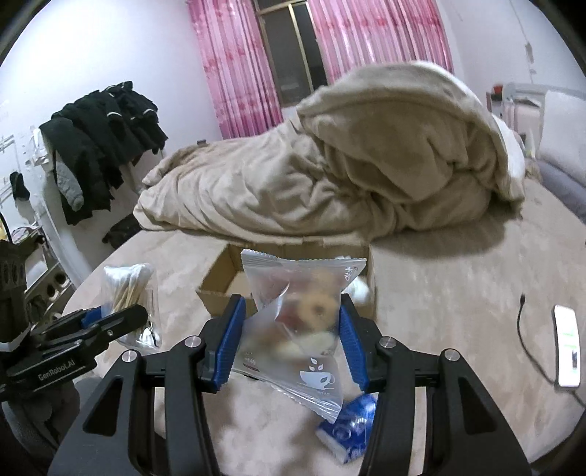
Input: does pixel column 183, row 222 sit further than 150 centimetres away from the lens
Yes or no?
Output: no
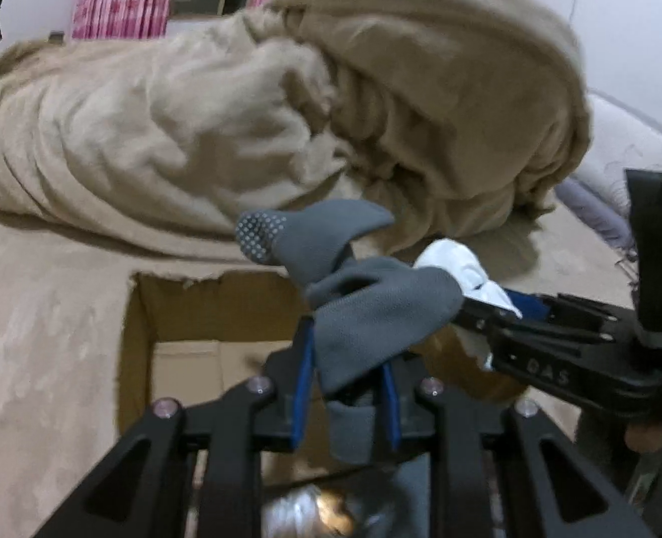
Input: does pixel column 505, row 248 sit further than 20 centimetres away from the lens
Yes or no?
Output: yes
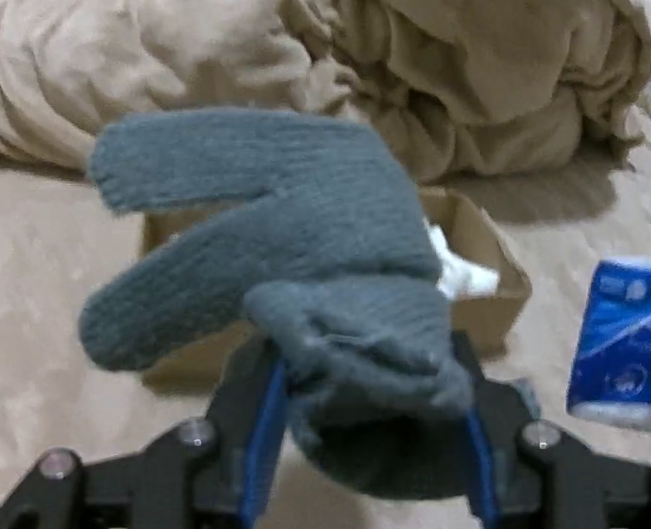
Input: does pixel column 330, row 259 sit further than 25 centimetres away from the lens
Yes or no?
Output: no
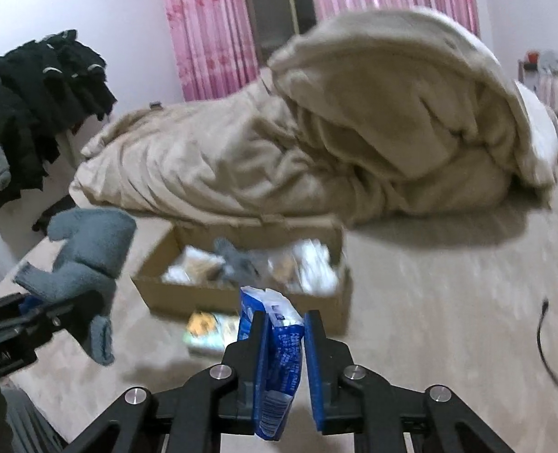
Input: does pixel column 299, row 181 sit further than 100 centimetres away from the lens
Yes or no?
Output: no
